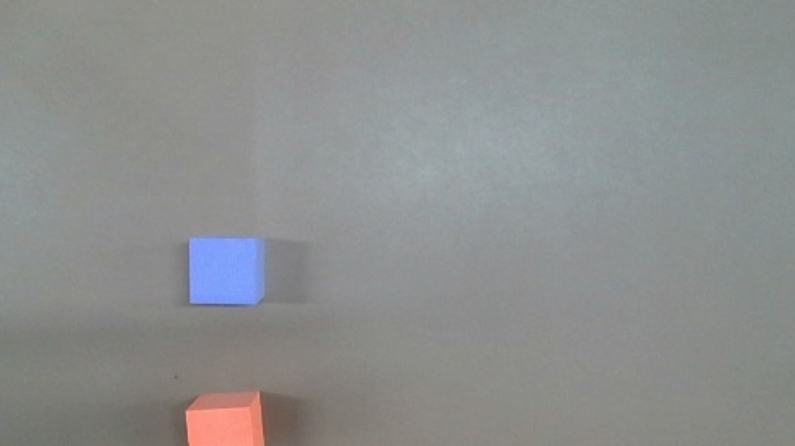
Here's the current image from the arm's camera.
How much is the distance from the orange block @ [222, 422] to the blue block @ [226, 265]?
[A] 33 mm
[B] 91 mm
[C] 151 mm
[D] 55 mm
C
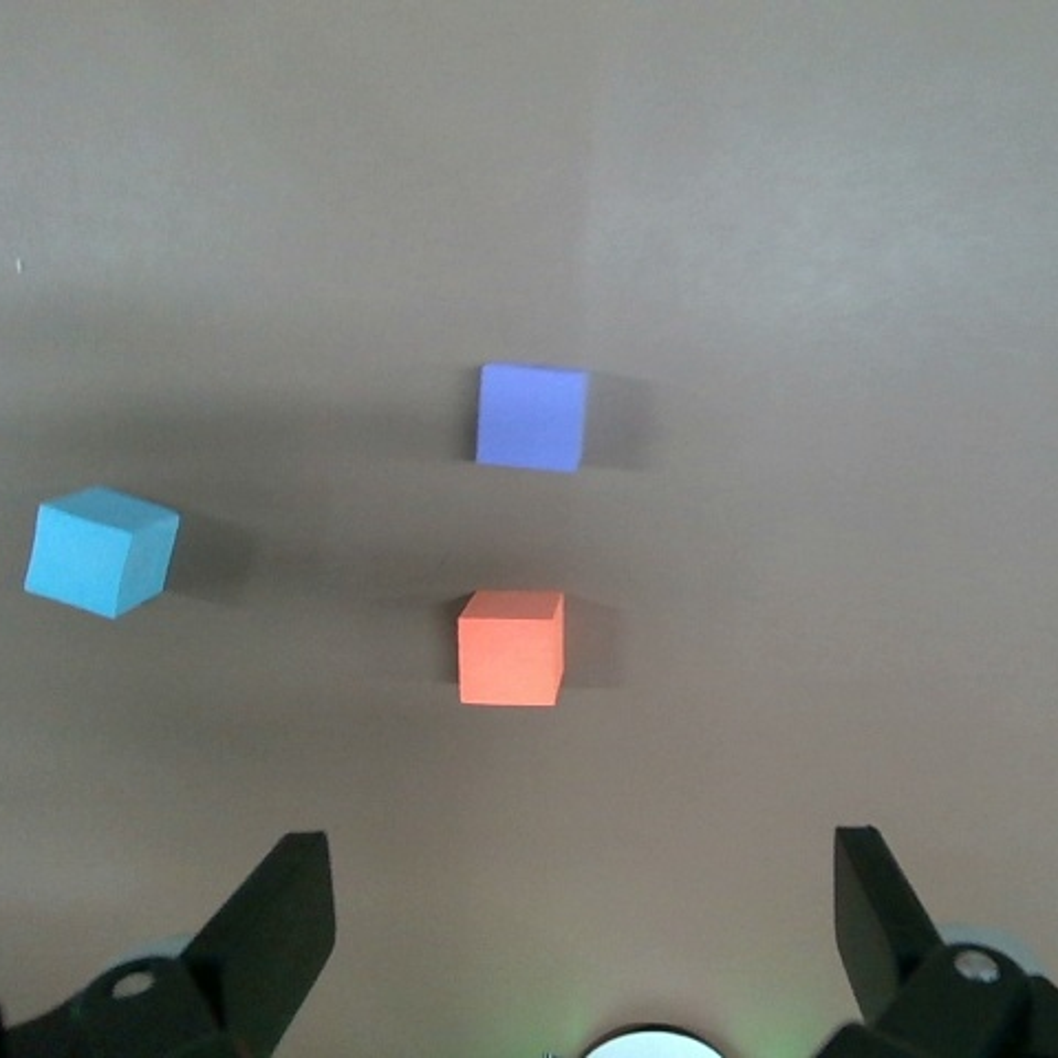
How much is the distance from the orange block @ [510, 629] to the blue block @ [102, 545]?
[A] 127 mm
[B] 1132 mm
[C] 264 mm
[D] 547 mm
C
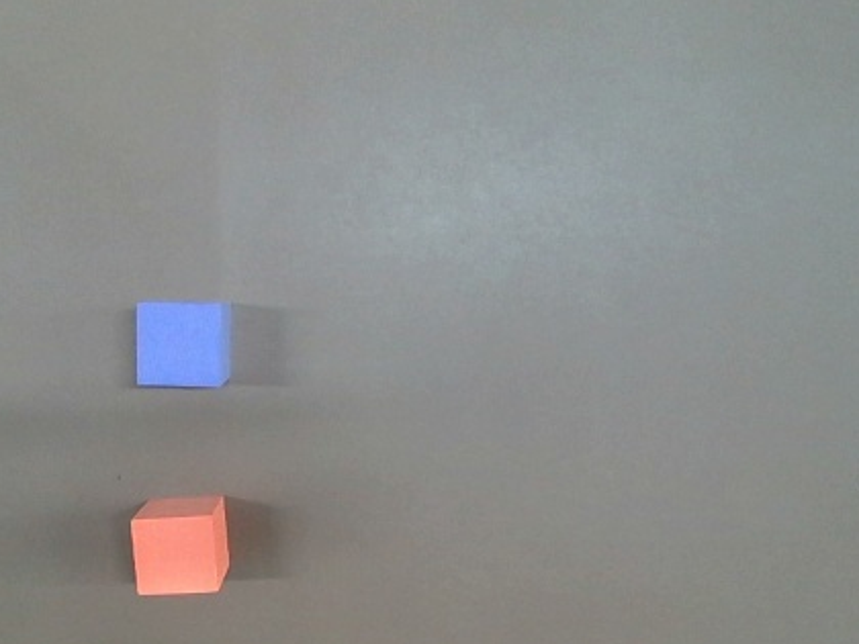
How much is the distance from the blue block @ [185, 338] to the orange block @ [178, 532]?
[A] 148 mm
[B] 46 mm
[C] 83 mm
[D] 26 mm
A
